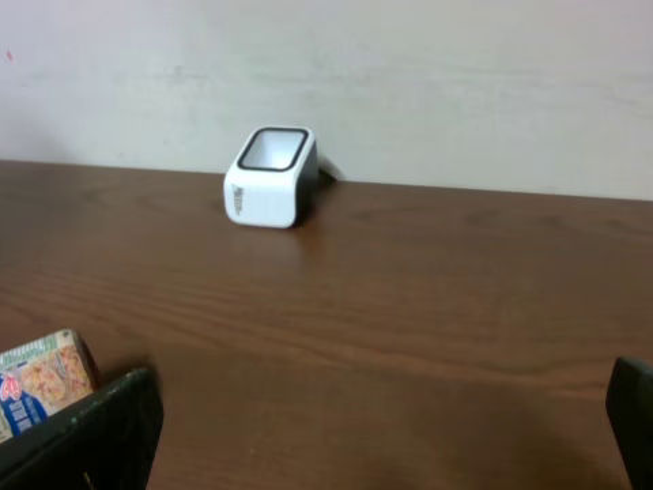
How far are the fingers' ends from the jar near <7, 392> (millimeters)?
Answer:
250
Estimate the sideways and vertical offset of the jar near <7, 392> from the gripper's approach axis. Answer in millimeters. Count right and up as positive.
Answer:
[-201, -101]
